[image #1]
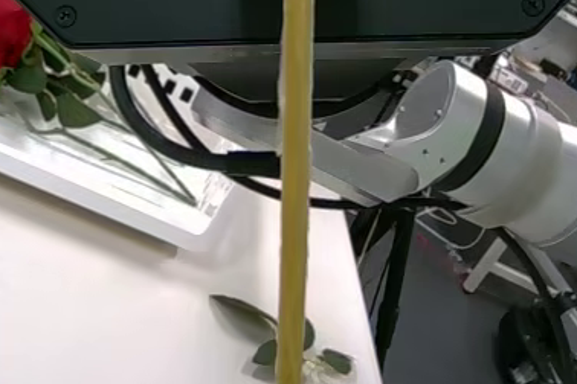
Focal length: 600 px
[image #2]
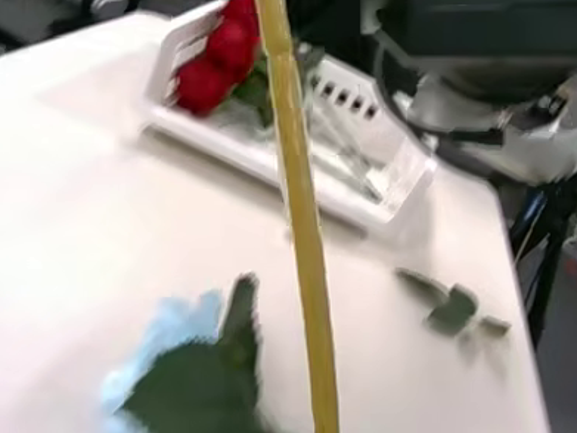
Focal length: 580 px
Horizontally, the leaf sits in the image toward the right.
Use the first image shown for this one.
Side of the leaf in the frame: left.
